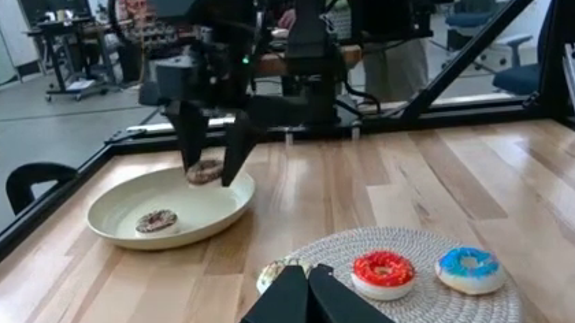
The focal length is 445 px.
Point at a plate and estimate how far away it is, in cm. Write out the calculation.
Pixel: (125, 221)
Opposite edges: (90, 228), (253, 187)
Apparent size = √((253 - 90)² + (228 - 187)²) = 168 px
True size ≈ 19.5 cm
Distance from the camera = focal length × true size / apparent size = 445 × 19.5 / 168 = 51.7 cm
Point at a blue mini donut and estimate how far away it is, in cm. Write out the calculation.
Pixel: (469, 267)
Opposite edges: (436, 270), (502, 270)
Apparent size = 502 - 436 = 66 px
True size ≈ 5.0 cm
Distance from the camera = focal length × true size / apparent size = 445 × 5.0 / 66 = 33.7 cm
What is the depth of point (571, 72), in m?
0.668
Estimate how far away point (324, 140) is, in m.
0.746
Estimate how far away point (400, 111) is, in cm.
74.9
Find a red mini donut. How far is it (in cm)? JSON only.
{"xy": [385, 271], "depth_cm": 36.3}
